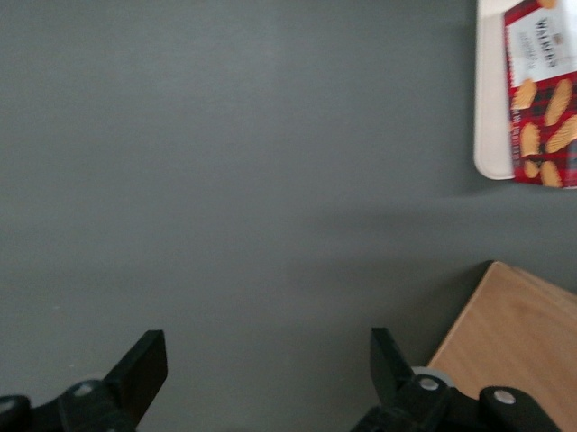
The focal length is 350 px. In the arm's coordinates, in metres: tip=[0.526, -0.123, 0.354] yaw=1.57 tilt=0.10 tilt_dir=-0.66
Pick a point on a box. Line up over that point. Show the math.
Box: pixel (541, 89)
Where the gripper would land: (295, 198)
Error right in the image ≈ 0.287 m
Error up in the image ≈ 0.137 m
Image right, in the arm's axes = (cos(yaw), sin(yaw)) = (cos(1.57), sin(1.57)) = (0.001, 1.000)
Image up, in the arm's axes = (-sin(yaw), cos(yaw)) = (-1.000, 0.001)
Move = error right × image right + error up × image up = 0.287 × (0.001, 1.000) + 0.137 × (-1.000, 0.001) = (-0.137, 0.287) m
Goal = tip + move = (0.526, -0.123) + (-0.137, 0.287) = (0.389, 0.164) m
Distance to move = √((-0.137)² + 0.287²) = 0.318 m
Lined up to begin with (within 0.02 m)? 0.318 ≥ 0.02, so no
